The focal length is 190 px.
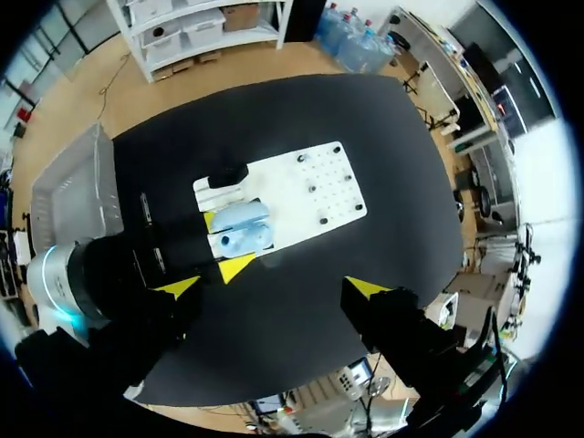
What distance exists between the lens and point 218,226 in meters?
0.140

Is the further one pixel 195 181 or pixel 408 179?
pixel 408 179

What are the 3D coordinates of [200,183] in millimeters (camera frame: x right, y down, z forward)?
(-138, -50, 313)

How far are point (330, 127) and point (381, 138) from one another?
0.139 metres

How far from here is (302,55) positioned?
126.5 centimetres

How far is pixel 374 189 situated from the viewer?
1.223ft

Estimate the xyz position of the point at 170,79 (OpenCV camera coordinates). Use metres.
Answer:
(-0.875, -1.061, 1.076)

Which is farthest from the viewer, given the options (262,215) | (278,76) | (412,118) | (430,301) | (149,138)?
(278,76)

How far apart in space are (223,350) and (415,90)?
74.09 inches

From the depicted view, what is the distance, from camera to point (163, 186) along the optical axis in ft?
1.014

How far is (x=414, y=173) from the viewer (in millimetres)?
401

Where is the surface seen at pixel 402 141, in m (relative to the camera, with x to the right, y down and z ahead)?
(0.321, -0.186, 0.406)

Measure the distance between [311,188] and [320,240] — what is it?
0.095 meters

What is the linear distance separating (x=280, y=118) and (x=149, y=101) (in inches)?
54.42

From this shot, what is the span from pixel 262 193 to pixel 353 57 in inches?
63.98

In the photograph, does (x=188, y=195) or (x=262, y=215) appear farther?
(x=188, y=195)

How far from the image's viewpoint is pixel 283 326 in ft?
1.033

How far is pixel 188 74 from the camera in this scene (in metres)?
1.102

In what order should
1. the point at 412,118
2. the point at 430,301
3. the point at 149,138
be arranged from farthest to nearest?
the point at 412,118
the point at 430,301
the point at 149,138

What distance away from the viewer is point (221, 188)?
1.043ft

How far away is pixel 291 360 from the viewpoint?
308 millimetres

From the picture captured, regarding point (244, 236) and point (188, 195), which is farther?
point (188, 195)

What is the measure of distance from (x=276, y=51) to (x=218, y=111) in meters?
1.488
